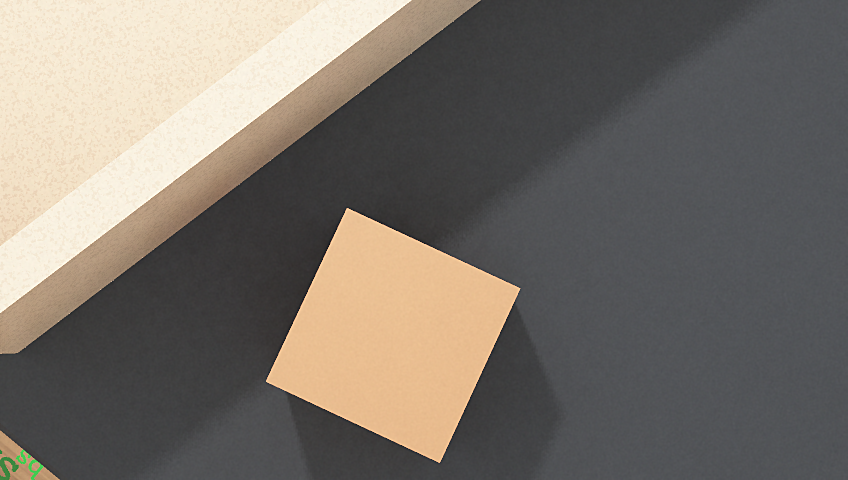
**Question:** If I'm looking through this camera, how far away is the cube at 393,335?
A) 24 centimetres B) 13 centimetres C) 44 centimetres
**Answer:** C

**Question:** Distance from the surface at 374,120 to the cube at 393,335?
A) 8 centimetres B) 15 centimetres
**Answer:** A

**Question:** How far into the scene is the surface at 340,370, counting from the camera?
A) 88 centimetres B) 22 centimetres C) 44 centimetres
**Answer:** C

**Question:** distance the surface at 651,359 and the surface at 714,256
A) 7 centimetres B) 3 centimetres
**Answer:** B

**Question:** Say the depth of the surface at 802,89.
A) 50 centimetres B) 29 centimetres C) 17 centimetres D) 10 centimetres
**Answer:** A

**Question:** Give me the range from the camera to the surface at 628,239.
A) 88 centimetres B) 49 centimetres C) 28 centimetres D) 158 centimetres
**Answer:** B

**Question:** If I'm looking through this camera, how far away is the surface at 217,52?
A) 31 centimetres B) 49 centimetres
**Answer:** B

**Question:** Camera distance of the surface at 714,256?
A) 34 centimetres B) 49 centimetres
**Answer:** B

